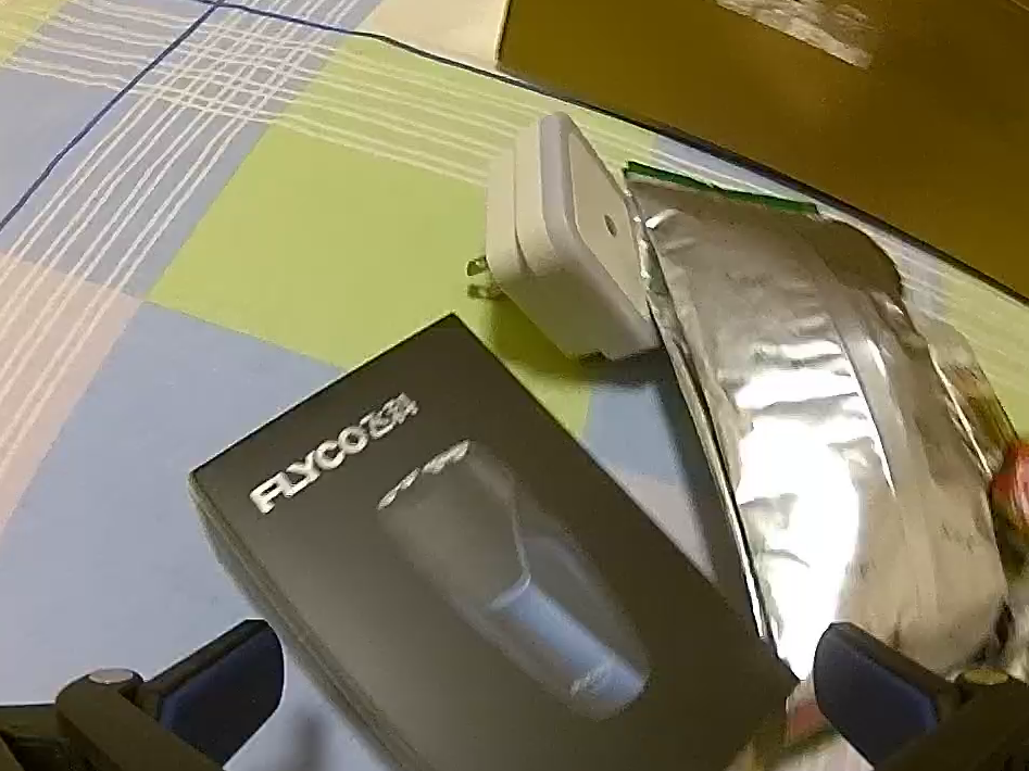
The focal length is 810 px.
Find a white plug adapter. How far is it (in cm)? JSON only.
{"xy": [567, 256], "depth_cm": 21.8}
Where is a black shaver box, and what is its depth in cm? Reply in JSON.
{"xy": [486, 582], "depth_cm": 17.2}
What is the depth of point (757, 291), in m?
0.240
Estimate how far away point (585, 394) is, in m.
0.259
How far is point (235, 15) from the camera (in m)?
0.322
